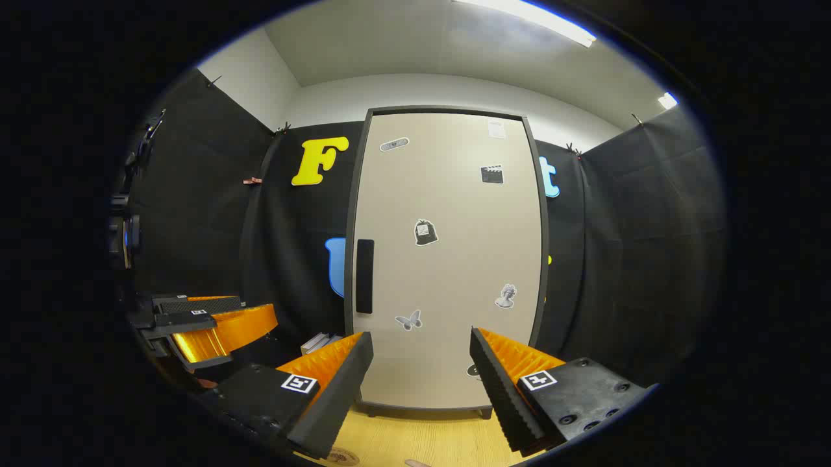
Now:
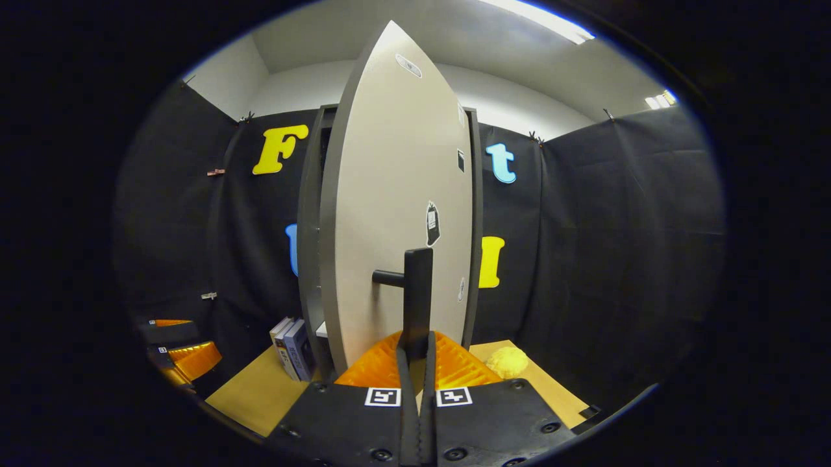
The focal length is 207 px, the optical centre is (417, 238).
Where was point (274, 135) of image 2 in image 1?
[313, 147]
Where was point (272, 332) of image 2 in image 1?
[304, 347]
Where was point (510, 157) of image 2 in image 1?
[552, 170]
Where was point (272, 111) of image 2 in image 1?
[309, 123]
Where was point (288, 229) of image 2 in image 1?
[328, 243]
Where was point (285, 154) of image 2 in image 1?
[326, 166]
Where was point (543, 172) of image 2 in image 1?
[584, 184]
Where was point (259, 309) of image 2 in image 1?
[291, 324]
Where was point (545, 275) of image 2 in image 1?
[590, 292]
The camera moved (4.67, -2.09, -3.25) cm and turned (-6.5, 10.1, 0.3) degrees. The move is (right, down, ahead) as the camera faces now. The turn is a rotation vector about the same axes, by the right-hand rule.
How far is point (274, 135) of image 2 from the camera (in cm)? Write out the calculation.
Same point in image 1: (313, 147)
Lens distortion: too large to triangulate
Estimated depth ≈ 76.4 cm
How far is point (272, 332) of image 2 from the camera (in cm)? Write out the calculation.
Same point in image 1: (304, 347)
Lens distortion: too large to triangulate
Estimated depth ≈ 47.2 cm
